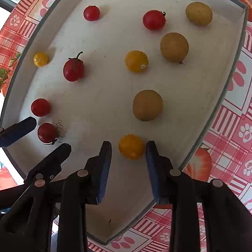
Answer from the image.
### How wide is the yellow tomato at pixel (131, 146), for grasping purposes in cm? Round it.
2

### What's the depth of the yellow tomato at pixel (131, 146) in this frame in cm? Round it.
11

